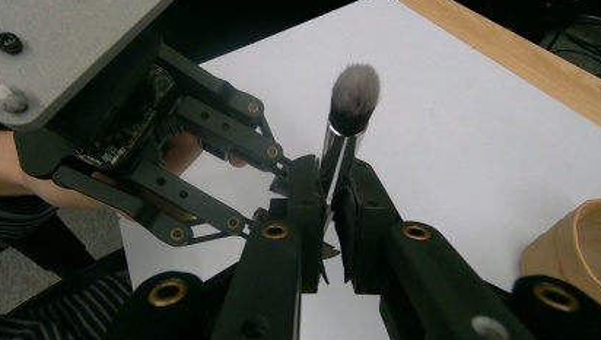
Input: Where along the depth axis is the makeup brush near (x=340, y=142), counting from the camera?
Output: 7.4 centimetres
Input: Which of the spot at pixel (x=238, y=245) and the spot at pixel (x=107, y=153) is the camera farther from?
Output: the spot at pixel (x=238, y=245)
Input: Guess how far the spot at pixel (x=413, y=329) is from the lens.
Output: 6.3 centimetres
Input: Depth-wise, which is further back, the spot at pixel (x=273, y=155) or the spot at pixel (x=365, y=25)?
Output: the spot at pixel (x=365, y=25)
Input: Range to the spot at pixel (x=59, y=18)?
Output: 9.3 centimetres
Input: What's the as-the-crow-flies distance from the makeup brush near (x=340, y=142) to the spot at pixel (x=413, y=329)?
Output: 4.2 centimetres
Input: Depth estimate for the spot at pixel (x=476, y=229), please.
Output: 28.8 centimetres
